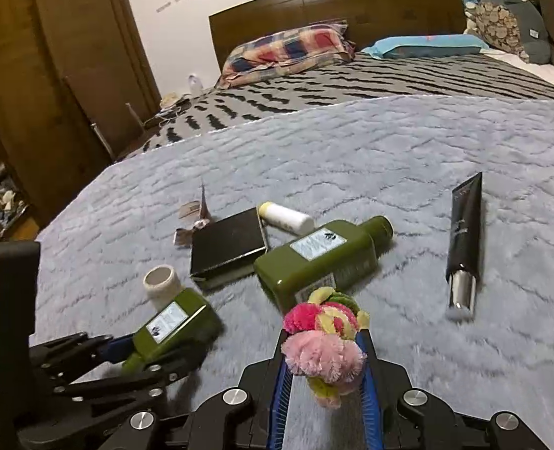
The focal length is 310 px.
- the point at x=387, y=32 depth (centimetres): 142.1
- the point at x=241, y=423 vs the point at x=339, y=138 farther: point at x=339, y=138
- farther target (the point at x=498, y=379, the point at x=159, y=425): point at x=498, y=379
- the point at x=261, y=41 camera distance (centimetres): 140.1
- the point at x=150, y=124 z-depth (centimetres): 171.6
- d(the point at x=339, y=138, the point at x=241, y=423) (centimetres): 43.7
